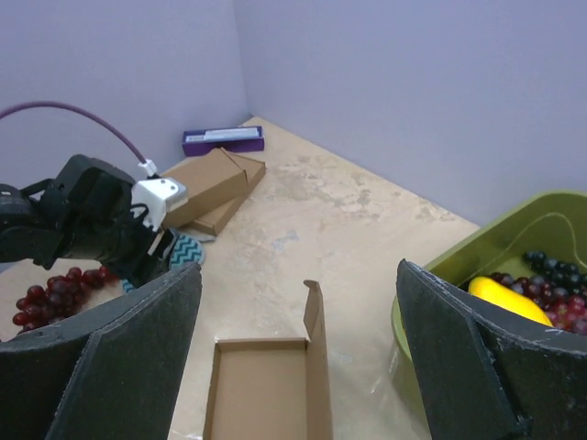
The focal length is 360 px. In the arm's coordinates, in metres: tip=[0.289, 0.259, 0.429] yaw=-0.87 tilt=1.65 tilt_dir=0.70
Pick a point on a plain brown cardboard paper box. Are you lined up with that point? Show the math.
Plain brown cardboard paper box: at (270, 385)
Where the gripper would land if lowered vertically: below the picture
Error right in the picture ≈ -0.056 m
Error up in the picture ≈ 0.103 m
Picture right, in the arm's axes = (cos(yaw), sin(yaw)) = (cos(-0.87), sin(-0.87)) = (0.645, -0.764)
Picture up, in the arm's axes = (-sin(yaw), cos(yaw)) = (0.764, 0.645)
Move = error right * picture right + error up * picture up = -0.056 * (0.645, -0.764) + 0.103 * (0.764, 0.645) = (0.043, 0.109) m
New position = tip + move = (0.289, 0.259) + (0.043, 0.109) = (0.332, 0.368) m
Distance to move = sqrt(0.043^2 + 0.109^2) = 0.117 m
Lined up (within 0.02 m)? 0.117 >= 0.02, so no
